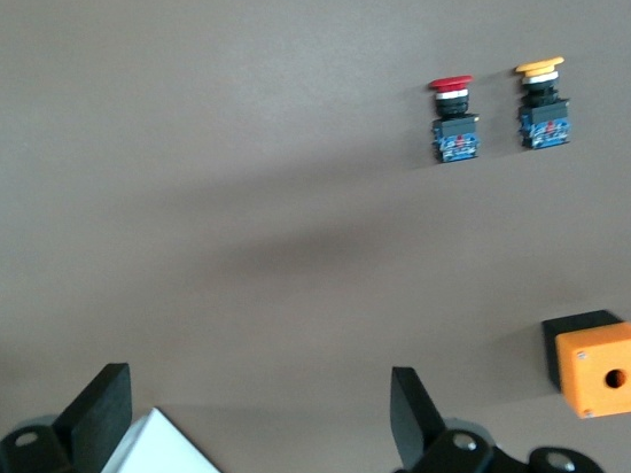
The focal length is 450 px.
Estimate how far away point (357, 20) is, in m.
0.426
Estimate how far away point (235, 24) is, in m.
0.432
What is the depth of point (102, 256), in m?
0.492
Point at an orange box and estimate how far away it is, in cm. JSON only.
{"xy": [601, 367], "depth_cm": 42.7}
